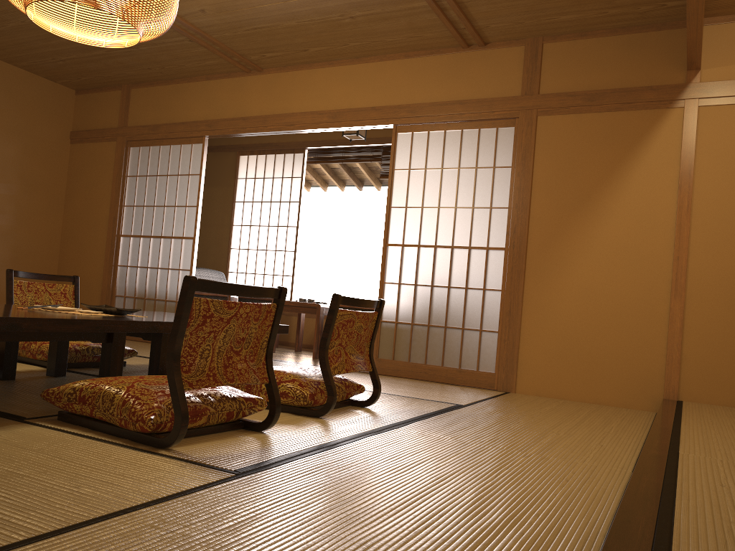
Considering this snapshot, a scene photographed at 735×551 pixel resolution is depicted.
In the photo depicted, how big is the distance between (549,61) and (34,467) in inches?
160

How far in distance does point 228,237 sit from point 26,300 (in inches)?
151

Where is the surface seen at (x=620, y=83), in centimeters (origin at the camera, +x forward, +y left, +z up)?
(422, -168, 136)

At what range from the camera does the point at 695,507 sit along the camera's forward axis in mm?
1488

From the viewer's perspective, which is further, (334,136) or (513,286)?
(334,136)

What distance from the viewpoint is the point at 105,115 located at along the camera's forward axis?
642 cm

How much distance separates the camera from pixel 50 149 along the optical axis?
21.1 ft

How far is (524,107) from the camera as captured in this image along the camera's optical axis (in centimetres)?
448

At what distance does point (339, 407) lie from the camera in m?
3.07

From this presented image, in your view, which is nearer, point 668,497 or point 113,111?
point 668,497

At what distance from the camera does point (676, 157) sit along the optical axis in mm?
4035

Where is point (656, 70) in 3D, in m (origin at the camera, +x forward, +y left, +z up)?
(4.12, -1.87, 1.41)

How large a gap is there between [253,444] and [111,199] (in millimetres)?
4866

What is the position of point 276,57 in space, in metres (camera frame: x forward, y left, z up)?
(5.27, 0.75, 1.91)

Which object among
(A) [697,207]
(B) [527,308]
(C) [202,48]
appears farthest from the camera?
(C) [202,48]

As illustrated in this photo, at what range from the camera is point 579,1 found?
12.9ft

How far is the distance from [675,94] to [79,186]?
5.50m

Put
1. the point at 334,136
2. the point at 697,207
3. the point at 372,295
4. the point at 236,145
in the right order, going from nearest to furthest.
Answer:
the point at 697,207 → the point at 334,136 → the point at 236,145 → the point at 372,295

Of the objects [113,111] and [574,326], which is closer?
[574,326]

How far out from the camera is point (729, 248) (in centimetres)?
387

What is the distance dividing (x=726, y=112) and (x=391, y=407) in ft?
9.08

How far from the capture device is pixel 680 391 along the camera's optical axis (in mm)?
3935

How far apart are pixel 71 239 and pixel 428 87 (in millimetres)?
4013
